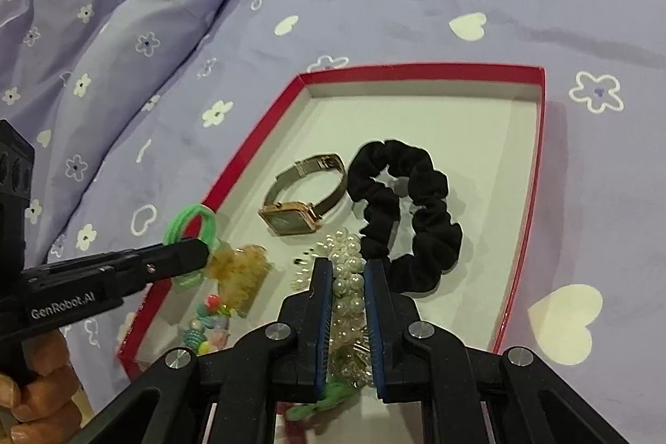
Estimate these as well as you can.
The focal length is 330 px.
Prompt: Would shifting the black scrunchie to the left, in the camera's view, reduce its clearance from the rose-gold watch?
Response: Yes.

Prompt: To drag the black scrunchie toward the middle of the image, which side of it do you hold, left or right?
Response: Left.

